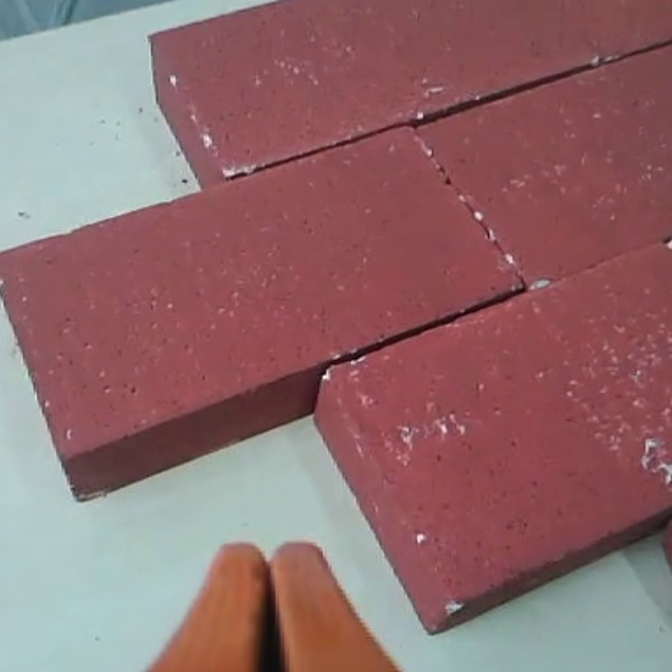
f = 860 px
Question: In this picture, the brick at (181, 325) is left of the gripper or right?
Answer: left

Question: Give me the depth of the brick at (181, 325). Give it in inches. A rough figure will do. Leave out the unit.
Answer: 16

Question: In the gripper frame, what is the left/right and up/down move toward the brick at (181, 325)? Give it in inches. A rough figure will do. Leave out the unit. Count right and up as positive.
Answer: (-2, -2)

